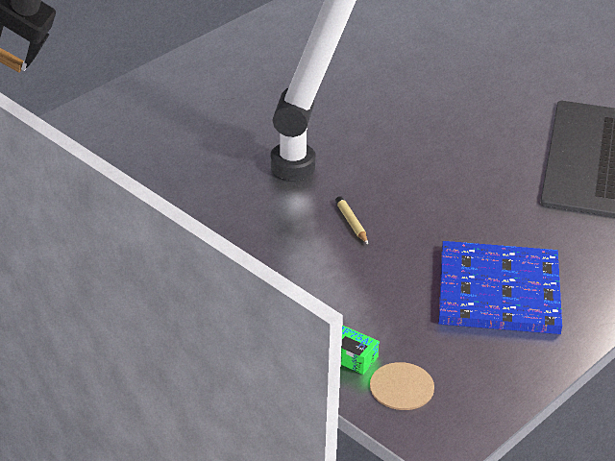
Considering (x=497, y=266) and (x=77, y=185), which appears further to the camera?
(x=497, y=266)

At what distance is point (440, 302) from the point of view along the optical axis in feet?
7.48

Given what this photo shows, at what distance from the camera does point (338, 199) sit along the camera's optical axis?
2.50 metres

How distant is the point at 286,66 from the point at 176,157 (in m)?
0.38

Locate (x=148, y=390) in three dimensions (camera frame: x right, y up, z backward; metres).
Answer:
(-0.216, -0.218, -1.877)

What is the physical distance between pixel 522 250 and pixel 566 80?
23.53 inches

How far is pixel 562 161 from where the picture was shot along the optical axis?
2604mm

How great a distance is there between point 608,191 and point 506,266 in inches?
12.20

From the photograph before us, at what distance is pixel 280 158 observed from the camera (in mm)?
2556

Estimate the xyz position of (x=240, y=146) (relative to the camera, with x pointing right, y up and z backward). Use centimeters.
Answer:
(-12.8, 16.1, -264.4)

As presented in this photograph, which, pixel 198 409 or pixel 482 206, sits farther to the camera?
pixel 482 206

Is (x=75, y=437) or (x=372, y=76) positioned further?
(x=372, y=76)

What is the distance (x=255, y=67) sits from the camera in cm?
286.3

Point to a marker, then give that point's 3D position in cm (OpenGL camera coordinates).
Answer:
(351,218), at (7.8, 2.1, -245.4)

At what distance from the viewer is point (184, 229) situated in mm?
1616

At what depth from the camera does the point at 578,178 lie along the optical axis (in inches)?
100.99

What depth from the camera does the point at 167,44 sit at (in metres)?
4.51

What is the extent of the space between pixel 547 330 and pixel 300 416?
0.74 m
